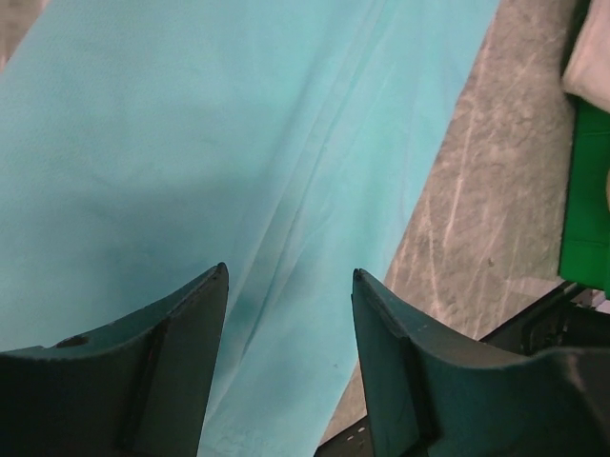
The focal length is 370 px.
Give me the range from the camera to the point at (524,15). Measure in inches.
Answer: about 13.3 in
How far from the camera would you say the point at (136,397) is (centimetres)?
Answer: about 7.2 cm
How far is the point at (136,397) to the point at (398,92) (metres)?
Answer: about 0.234 m
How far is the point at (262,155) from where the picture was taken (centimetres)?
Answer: about 18.9 cm
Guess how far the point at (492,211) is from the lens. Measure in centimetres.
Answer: about 33.9 cm
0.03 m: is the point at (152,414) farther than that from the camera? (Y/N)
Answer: Y
